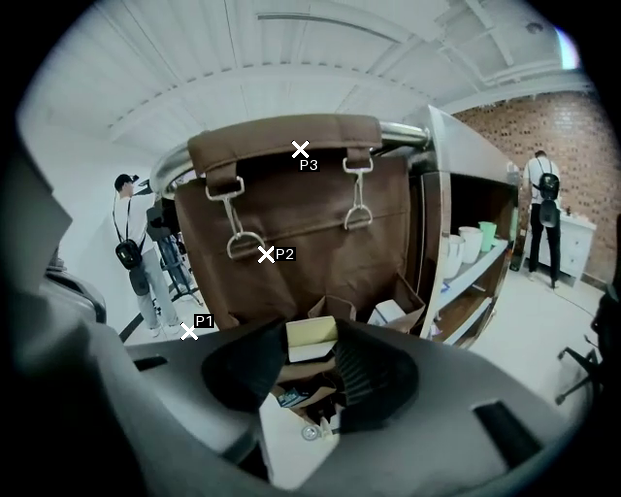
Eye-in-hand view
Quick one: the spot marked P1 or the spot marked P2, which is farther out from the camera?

The spot marked P1

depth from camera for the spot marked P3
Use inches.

3.6 inches

